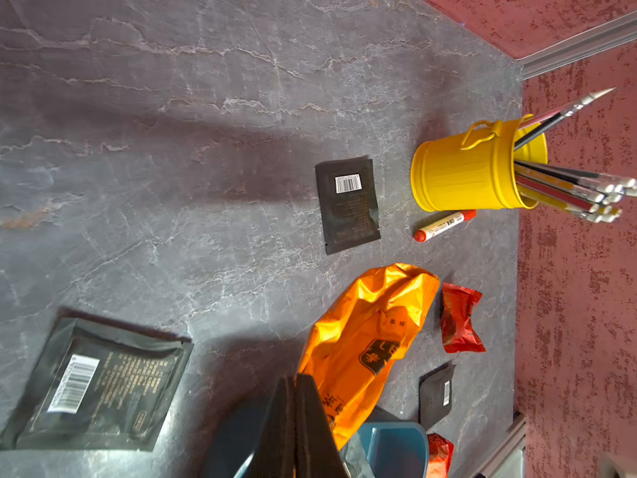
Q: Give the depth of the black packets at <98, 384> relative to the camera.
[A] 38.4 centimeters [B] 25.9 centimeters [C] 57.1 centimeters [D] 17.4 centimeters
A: D
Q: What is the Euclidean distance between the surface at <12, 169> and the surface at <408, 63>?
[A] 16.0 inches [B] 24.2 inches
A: A
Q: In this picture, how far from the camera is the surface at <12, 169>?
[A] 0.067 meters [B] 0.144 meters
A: B
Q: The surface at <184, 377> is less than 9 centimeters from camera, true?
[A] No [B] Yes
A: A
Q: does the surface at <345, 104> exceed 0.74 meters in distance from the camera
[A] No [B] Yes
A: A
